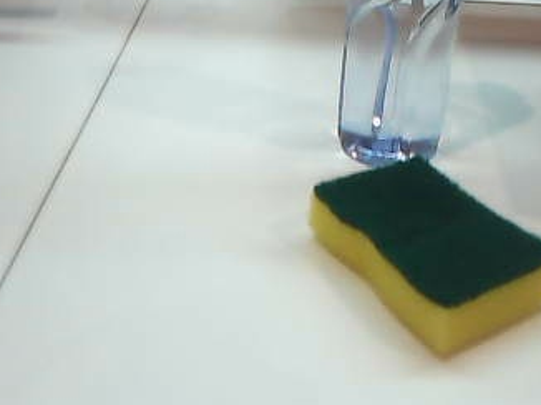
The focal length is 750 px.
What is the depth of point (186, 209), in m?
0.394
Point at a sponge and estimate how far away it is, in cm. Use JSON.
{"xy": [457, 271], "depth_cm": 32.2}
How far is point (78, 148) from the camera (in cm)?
43.7
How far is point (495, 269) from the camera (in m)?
0.324
